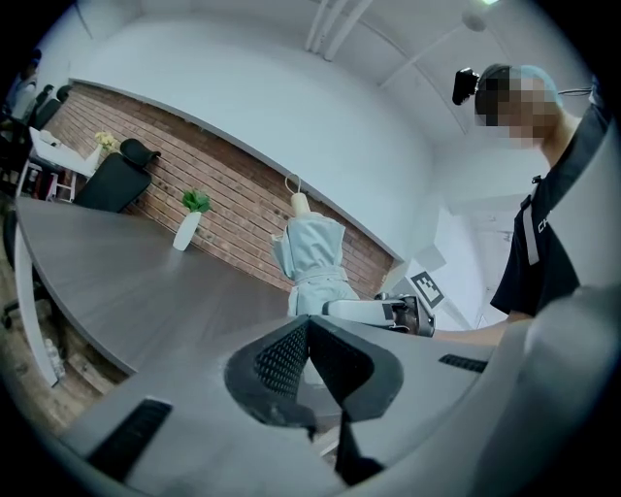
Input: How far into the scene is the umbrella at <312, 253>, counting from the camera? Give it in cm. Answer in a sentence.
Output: The umbrella at <312, 253> sits about 18.2 cm away.
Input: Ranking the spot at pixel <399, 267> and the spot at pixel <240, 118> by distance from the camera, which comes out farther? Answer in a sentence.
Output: It's the spot at pixel <399, 267>.
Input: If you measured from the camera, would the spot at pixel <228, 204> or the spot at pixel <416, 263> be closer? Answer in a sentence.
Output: The spot at pixel <228, 204> is closer to the camera.
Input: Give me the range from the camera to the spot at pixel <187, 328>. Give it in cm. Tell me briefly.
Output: Looks like 24.0 cm.
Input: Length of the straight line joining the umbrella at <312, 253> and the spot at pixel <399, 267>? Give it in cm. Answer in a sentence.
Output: It's about 138.6 cm.
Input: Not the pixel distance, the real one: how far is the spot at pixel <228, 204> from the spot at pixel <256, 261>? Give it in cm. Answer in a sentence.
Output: I'd say 41.4 cm.
